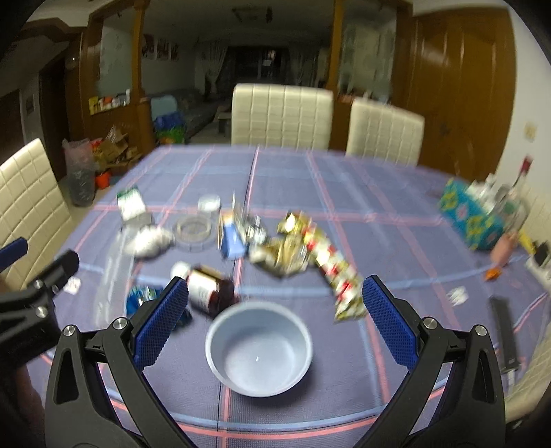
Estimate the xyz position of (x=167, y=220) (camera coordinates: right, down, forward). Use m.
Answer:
(-0.191, -0.002, 0.347)

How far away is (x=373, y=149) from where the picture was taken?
807 millimetres

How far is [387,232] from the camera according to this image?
0.367 m

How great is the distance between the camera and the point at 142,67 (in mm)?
2382

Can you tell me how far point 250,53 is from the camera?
14.493 ft

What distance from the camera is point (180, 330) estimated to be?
198 millimetres

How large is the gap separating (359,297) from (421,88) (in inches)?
84.11

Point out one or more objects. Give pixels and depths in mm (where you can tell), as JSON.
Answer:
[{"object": "patterned teal tissue box", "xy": [468, 215]}, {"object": "pale blue bowl", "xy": [258, 351], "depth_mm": 172}, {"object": "brown medicine bottle", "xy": [210, 288], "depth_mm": 201}]

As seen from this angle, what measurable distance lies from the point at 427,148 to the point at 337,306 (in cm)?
188.7

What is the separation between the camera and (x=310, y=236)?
0.292 metres

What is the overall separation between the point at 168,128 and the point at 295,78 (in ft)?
13.548

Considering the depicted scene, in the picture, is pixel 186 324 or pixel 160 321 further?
pixel 186 324

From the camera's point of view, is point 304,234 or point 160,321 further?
point 304,234

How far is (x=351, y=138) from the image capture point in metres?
0.793

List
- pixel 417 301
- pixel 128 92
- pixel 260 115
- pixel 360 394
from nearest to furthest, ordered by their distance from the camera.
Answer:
pixel 360 394
pixel 417 301
pixel 260 115
pixel 128 92

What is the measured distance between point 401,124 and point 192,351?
3.402 ft

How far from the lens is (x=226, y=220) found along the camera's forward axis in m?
0.319

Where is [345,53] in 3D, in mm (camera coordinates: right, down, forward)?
(792, -1870, 1720)
